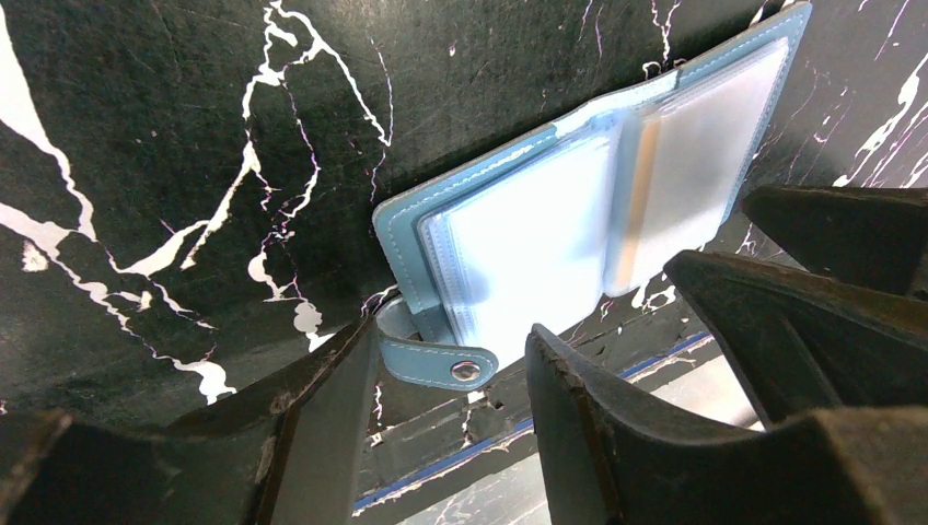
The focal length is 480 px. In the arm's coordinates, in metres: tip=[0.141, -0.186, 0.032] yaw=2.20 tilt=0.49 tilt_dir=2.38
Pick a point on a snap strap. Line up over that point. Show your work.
Snap strap: at (443, 366)
Going straight down, the gripper lands at: (439, 310)
Gap right in the picture ≈ -0.004 m
Gap up in the picture ≈ -0.014 m
Picture right, in the arm's axes = (cos(yaw), sin(yaw)) = (cos(2.20), sin(2.20)) = (-0.589, 0.808)
Picture up, in the arm's axes = (-sin(yaw), cos(yaw)) = (-0.808, -0.589)
Move = gap right * picture right + gap up * picture up = -0.004 * (-0.589, 0.808) + (-0.014) * (-0.808, -0.589) = (0.014, 0.005) m
New position = tip + move = (0.141, -0.186) + (0.014, 0.005) = (0.155, -0.181) m
Distance to move = sqrt(0.014^2 + 0.005^2) = 0.015 m
Already lined up (within 0.02 m)? 0.015 < 0.02, so yes
